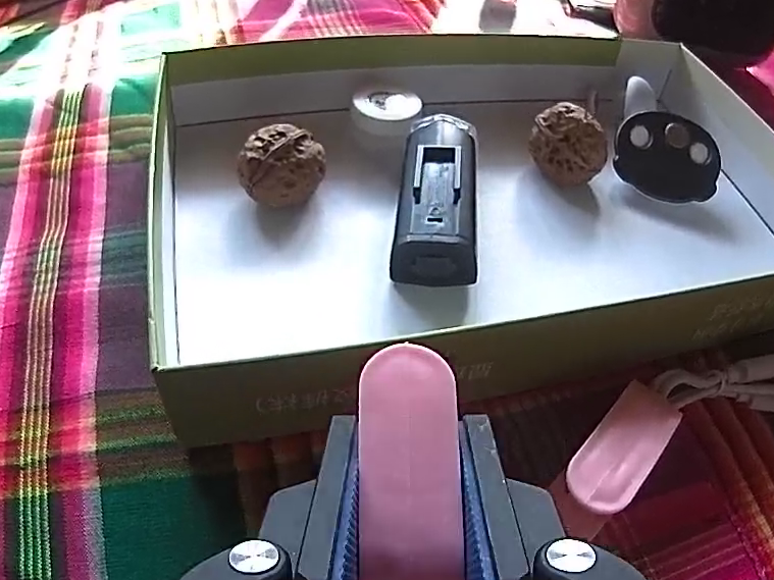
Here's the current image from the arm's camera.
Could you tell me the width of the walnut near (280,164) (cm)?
roughly 3.0 cm
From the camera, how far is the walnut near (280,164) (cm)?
roughly 19.8 cm
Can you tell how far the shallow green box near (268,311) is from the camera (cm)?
roughly 18.2 cm
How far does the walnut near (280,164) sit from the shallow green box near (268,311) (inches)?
roughly 1.9 in
